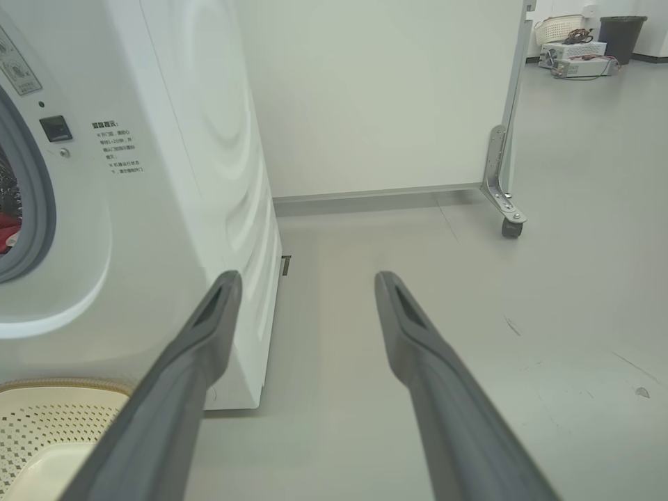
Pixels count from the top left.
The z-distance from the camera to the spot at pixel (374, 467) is 439 mm.
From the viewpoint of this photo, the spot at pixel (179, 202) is 296 mm away.
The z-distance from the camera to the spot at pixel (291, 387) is 548 mm.
